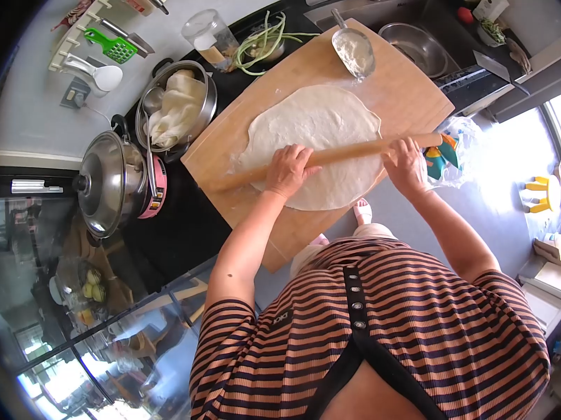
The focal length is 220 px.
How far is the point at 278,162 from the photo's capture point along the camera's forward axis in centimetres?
42.5

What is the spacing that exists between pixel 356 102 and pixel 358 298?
16.71 inches

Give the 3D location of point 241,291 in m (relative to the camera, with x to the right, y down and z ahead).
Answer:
(-0.060, 0.122, 0.306)

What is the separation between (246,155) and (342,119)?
237 millimetres

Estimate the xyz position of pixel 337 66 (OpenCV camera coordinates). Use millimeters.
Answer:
(137, -373, 455)

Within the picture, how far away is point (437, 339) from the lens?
0.13 m

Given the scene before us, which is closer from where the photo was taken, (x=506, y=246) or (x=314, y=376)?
(x=314, y=376)

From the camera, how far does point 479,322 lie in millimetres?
120

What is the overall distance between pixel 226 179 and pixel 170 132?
21.3cm

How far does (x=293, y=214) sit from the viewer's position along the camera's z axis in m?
0.49

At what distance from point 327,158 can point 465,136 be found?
0.48 m

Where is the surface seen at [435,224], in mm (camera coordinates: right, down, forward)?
(268, 25, 306)

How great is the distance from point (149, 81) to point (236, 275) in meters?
0.63

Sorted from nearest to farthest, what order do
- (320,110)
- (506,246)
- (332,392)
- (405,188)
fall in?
(332,392) < (405,188) < (320,110) < (506,246)

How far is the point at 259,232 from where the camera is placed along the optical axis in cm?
38.1

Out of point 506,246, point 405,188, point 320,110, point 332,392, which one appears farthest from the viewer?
point 506,246

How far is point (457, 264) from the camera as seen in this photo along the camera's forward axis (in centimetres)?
27.4

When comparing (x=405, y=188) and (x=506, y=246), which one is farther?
(x=506, y=246)

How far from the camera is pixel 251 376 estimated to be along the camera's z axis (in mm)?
159

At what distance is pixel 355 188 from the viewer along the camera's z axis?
45.4 cm

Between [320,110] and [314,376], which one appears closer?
[314,376]

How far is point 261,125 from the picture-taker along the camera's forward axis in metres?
0.49

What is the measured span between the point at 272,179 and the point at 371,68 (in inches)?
14.36
